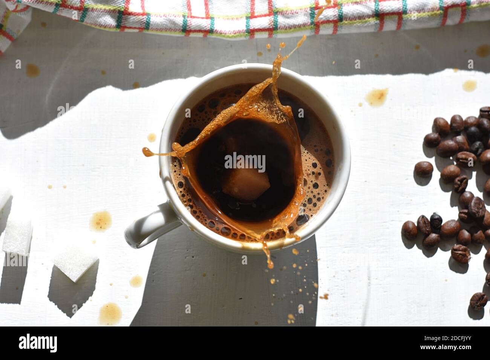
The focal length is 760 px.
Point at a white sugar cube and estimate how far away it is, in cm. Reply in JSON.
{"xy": [75, 261], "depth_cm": 39.1}
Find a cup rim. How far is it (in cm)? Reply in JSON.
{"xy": [217, 236], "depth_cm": 33.1}
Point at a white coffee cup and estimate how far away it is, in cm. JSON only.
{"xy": [171, 128], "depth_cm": 33.7}
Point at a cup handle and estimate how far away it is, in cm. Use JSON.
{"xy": [152, 226], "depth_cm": 33.6}
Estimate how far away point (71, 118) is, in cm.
40.7
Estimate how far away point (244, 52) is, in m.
0.411
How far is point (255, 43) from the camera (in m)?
0.412
